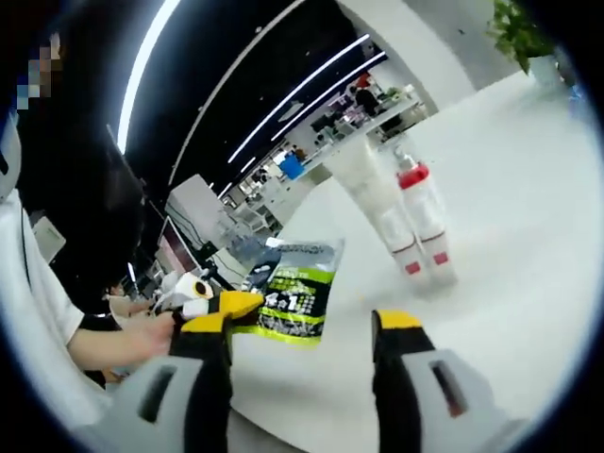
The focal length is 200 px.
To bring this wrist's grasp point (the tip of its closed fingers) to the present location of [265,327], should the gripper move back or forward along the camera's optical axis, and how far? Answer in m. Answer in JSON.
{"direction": "forward", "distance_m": 0.045}

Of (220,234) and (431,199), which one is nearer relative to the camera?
(431,199)

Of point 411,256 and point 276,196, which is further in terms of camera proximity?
point 276,196

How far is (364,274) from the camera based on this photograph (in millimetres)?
310

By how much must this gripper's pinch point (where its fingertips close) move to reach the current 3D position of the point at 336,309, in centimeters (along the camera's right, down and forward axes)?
(4.6, 7.7, 16.1)

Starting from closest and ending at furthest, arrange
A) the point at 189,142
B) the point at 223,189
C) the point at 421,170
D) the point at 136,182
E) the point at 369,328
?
1. the point at 421,170
2. the point at 369,328
3. the point at 136,182
4. the point at 189,142
5. the point at 223,189

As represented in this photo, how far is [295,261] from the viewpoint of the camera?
0.745ft

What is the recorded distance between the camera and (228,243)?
4.365 m

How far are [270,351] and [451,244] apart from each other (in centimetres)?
33.8

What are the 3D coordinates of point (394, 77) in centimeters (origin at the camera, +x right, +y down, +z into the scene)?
(260.4, -405.7, 384.1)

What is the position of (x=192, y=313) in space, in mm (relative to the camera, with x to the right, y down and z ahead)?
(-121, 99, 182)

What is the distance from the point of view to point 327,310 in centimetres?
29.8

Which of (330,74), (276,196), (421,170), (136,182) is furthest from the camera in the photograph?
(330,74)

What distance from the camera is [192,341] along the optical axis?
0.070 m

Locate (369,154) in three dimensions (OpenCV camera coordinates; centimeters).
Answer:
(7.3, -7.5, 19.0)

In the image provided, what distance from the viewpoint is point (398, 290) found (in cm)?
23.3

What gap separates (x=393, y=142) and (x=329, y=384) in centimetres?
28.3

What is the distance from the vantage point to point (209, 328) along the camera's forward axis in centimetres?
8.2

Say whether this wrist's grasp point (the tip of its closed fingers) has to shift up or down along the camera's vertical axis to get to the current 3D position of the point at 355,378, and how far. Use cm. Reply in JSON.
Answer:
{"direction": "down", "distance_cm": 11.7}

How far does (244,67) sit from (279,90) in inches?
57.09

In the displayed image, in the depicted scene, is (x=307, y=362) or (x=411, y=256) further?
(x=307, y=362)

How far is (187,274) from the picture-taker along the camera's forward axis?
0.260m

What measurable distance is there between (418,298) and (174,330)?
0.320 meters

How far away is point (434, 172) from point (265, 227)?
3.419 metres

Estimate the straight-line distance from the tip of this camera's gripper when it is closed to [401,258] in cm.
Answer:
10.9

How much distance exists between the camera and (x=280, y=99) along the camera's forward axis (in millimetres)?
4003

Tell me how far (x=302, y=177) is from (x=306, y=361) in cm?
283.0
